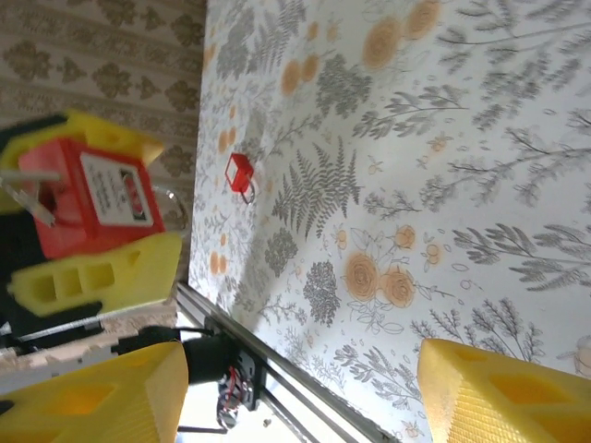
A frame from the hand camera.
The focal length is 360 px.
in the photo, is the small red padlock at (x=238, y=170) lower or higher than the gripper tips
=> Higher.
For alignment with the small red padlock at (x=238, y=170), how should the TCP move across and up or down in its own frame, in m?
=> Left: 0.08 metres and down: 0.07 metres.
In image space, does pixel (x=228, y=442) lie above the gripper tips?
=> No.
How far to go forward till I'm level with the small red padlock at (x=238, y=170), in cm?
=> 40 centimetres.
